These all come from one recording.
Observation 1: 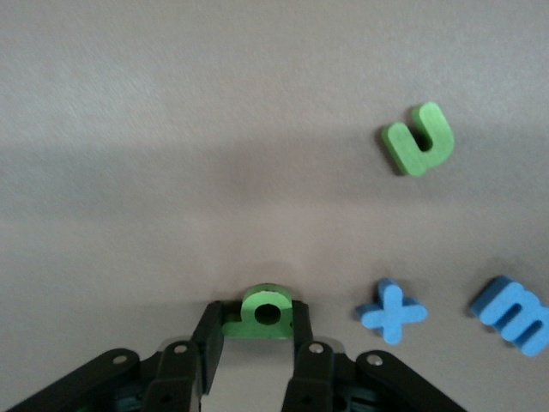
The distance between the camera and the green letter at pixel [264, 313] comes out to 158 millimeters.
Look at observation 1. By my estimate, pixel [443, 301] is 157 millimeters from the camera.
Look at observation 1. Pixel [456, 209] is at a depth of 147 millimeters.
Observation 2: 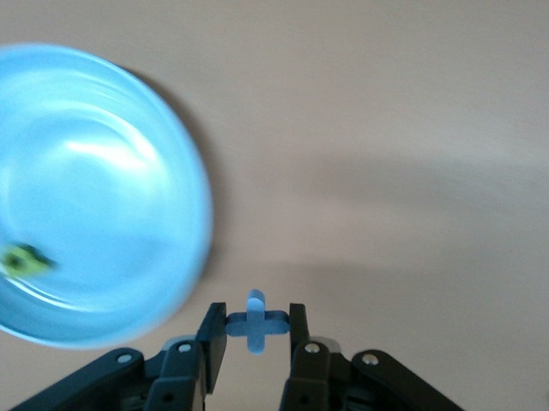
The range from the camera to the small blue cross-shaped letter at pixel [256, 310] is 149 millimeters.
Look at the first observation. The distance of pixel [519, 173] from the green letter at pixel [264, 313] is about 130 millimeters.
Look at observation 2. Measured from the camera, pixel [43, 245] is 244 millimeters away.
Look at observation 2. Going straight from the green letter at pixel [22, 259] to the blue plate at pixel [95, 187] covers 78 millimeters.
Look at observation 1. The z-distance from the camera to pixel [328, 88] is 136 millimeters.
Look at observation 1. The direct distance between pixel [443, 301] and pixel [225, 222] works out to 109 millimeters.
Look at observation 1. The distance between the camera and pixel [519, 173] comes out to 143 millimeters.
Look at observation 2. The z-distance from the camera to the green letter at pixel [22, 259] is 241 millimeters.
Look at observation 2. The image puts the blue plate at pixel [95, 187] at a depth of 236 millimeters.
